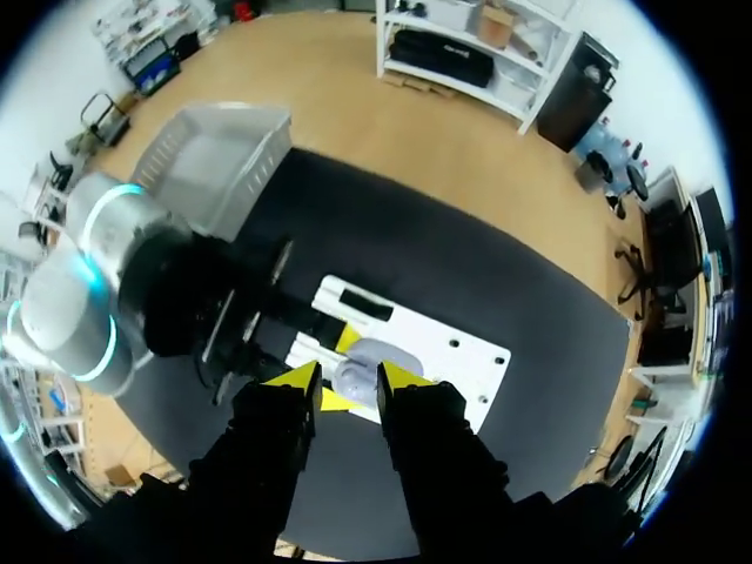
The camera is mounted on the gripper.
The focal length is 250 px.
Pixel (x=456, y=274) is 0 mm above the table.
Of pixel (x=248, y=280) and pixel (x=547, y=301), pixel (x=547, y=301) is lower.
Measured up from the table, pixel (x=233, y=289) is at 190 mm.
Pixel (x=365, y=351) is 194 mm above the table.
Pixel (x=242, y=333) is 181 mm above the table.
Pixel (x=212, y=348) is 189 mm above the table.
